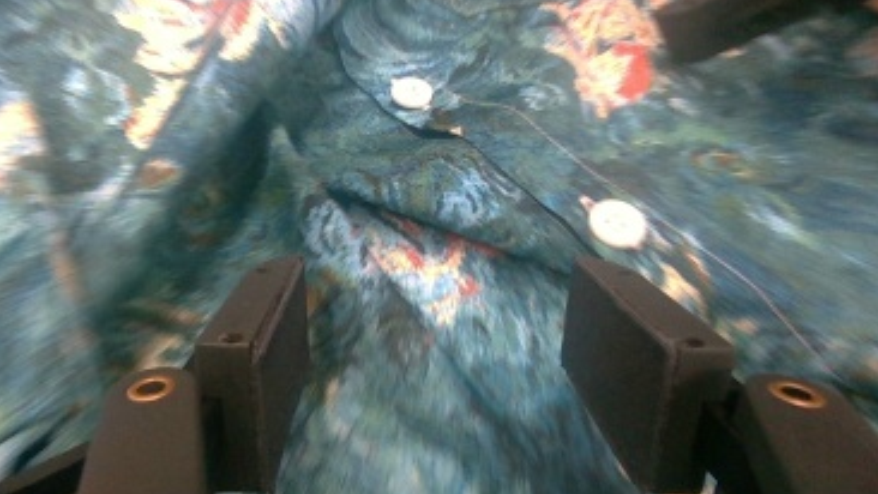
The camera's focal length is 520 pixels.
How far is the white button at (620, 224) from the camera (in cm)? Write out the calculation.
Real span ≈ 1.5 cm
Edge pixels: (591, 224), (646, 224)
Span in the image = 646 − 591 = 55 px
Distance = focal length × real span ÷ span in the image = 520 × 1.5 ÷ 55 = 14.2 cm
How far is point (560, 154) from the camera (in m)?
0.156
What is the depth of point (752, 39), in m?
0.163
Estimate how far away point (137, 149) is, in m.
0.145
